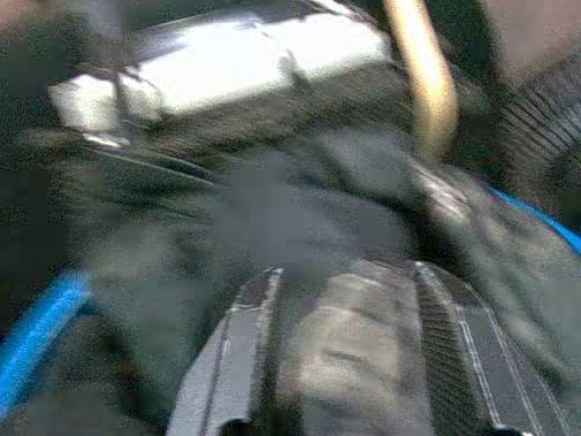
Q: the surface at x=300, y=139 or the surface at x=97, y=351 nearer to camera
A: The surface at x=97, y=351.
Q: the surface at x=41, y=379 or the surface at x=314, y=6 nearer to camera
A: The surface at x=41, y=379.
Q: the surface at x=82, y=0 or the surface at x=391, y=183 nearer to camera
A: The surface at x=391, y=183.
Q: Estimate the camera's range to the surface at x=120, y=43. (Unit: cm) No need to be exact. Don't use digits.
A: Twenty-six centimetres.
